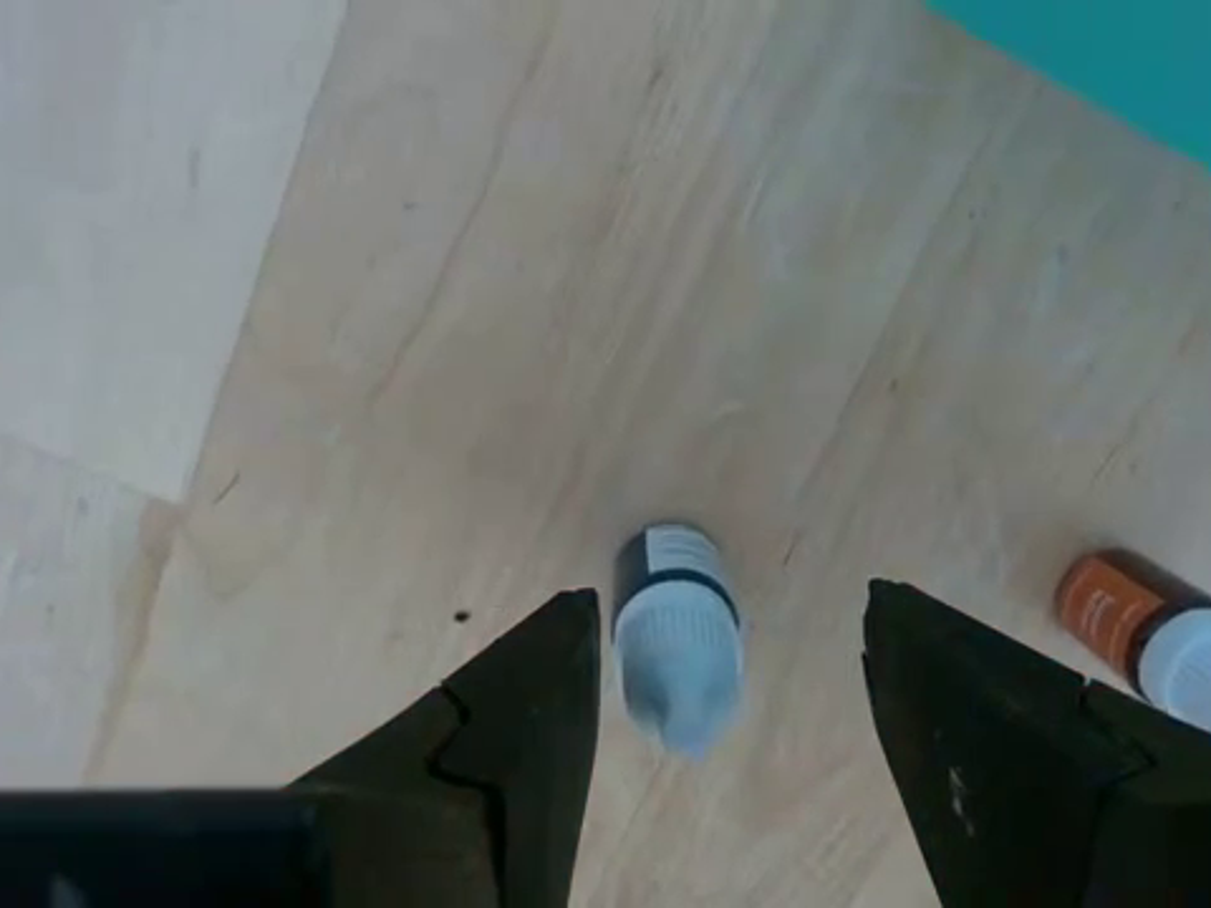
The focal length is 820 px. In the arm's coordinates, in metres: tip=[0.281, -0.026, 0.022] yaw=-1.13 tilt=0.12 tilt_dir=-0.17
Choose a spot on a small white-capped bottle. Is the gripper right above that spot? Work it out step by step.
Small white-capped bottle: at (679, 646)
Going straight down, the gripper lands at: (725, 603)
Gap right in the image ≈ -0.007 m
Gap up in the image ≈ -0.001 m
Image right, in the arm's axes = (cos(yaw), sin(yaw)) = (cos(-1.13), sin(-1.13)) = (0.427, -0.904)
Image up, in the arm's axes = (-sin(yaw), cos(yaw)) = (0.904, 0.427)
Move = gap right × image right + gap up × image up = -0.007 × (0.427, -0.904) + (-0.001) × (0.904, 0.427) = (-0.004, 0.006) m
Goal = tip + move = (0.281, -0.026) + (-0.004, 0.006) = (0.277, -0.020) m
Length of the move = √((-0.004)² + 0.006²) = 0.007 m
Lined up (within 0.02 m)? 0.007 < 0.02, so yes
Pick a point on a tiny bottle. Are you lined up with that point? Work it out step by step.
Tiny bottle: at (1202, 659)
Going straight down, the gripper lands at: (725, 603)
Gap right in the image ≈ 0.067 m
Gap up in the image ≈ -0.010 m
Image right, in the arm's axes = (cos(yaw), sin(yaw)) = (cos(-1.13), sin(-1.13)) = (0.427, -0.904)
Image up, in the arm's axes = (-sin(yaw), cos(yaw)) = (0.904, 0.427)
Move = gap right × image right + gap up × image up = 0.067 × (0.427, -0.904) + (-0.010) × (0.904, 0.427) = (0.020, -0.065) m
Goal = tip + move = (0.281, -0.026) + (0.020, -0.065) = (0.301, -0.091) m
Length of the move = √(0.020² + (-0.065)²) = 0.068 m
Lined up (within 0.02 m)? 0.068 ≥ 0.02, so no
